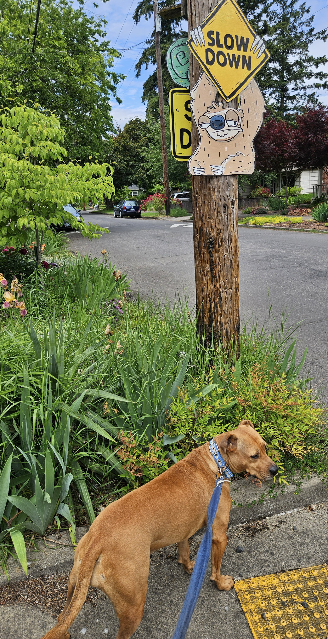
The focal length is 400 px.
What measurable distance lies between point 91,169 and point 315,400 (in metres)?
4.29

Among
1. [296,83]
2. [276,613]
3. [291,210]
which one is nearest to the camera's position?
[276,613]

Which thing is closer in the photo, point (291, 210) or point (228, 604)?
point (228, 604)

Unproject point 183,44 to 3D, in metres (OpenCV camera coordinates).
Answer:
(0.16, -2.18, 3.18)

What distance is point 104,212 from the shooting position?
152ft

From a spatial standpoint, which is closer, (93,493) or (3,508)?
(3,508)

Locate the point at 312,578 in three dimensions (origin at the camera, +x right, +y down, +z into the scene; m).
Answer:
(0.79, 1.37, 2.12)

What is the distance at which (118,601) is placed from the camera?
1.62 m

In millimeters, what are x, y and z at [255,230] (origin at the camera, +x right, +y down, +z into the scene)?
(4116, -3989, 17938)

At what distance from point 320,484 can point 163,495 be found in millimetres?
1326

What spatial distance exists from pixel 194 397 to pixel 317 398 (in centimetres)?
116

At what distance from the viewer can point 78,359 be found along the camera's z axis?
2.85 m

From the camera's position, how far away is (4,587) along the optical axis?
2.07m

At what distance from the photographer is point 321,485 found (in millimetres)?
2670

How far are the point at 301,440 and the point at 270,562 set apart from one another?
0.84 meters

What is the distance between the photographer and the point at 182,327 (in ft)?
11.8

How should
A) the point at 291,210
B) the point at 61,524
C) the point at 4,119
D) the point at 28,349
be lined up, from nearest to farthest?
1. the point at 61,524
2. the point at 28,349
3. the point at 4,119
4. the point at 291,210

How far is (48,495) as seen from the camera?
82.8 inches

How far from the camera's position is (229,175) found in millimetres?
3092

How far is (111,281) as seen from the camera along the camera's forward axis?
584 centimetres

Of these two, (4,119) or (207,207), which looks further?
(4,119)

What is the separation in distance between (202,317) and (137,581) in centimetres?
212

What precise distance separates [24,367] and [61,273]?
3558 millimetres
